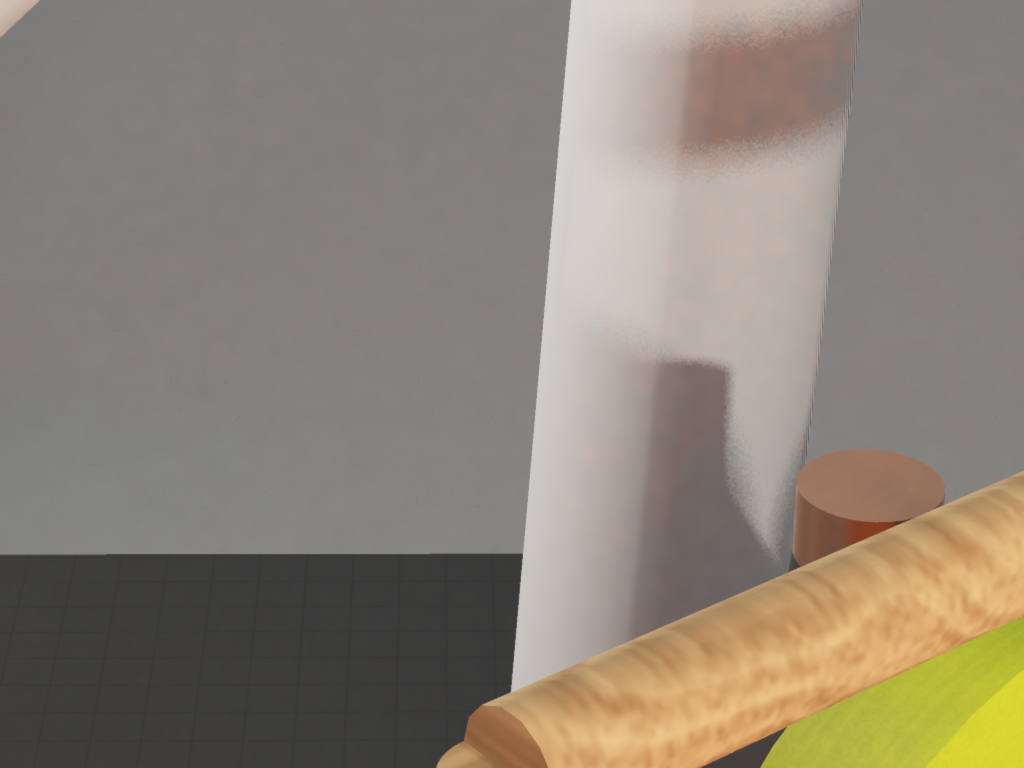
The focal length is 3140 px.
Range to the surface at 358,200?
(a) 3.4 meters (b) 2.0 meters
a
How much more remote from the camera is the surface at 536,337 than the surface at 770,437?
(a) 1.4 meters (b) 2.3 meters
b
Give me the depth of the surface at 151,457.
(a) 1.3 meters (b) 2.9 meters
b
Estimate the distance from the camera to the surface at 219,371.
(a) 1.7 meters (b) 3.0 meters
b
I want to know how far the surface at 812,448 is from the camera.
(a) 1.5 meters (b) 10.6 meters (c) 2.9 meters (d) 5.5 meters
c
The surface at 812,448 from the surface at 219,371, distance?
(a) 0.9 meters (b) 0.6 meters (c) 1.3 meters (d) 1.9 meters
b
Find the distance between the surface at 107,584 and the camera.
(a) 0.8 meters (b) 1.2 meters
b
